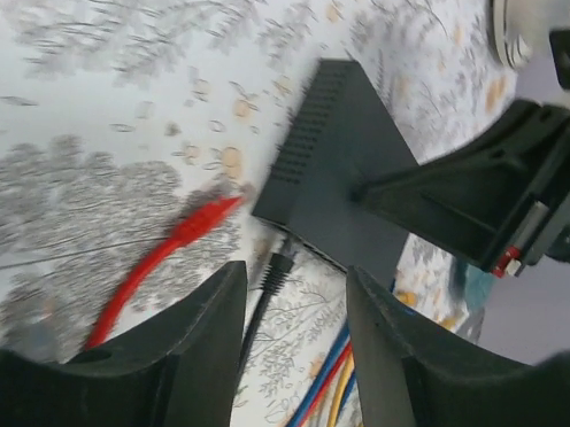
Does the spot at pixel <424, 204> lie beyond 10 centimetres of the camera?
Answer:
yes
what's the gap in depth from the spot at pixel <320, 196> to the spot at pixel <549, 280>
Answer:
43.9 centimetres
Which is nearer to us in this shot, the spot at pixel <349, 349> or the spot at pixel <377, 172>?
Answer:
the spot at pixel <377, 172>
